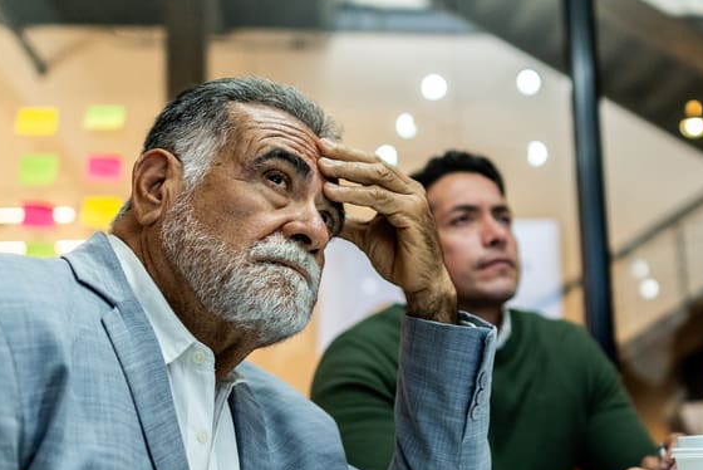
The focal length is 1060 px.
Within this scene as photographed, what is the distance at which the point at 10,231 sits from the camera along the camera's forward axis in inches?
110

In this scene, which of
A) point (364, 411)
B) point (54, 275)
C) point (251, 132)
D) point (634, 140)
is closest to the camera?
point (54, 275)

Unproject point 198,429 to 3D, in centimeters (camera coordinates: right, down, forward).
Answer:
(-16, 21, 116)

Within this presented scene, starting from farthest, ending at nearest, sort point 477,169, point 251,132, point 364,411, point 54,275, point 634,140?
point 634,140
point 477,169
point 364,411
point 251,132
point 54,275

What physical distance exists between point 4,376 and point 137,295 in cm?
28

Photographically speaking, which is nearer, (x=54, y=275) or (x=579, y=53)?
(x=54, y=275)

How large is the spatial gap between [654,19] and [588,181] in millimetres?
520

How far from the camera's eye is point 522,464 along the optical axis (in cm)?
210

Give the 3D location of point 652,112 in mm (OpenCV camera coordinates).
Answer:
(817, -336, 2829)

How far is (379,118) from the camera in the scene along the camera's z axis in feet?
9.32

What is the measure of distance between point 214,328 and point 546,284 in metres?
1.67

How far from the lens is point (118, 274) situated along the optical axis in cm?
112

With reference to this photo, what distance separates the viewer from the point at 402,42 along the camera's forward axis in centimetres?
291

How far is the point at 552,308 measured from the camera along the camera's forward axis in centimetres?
272

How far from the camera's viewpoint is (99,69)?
290cm

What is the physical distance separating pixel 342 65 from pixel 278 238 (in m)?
1.75

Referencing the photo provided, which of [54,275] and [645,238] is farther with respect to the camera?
[645,238]

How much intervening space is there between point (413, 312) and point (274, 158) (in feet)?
0.77

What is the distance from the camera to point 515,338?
223 centimetres

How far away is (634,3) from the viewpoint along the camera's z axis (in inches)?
114

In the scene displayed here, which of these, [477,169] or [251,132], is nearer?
[251,132]

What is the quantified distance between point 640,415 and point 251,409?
1700mm

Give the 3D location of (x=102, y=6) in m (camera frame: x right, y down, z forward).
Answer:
(-0.63, -0.59, 2.93)
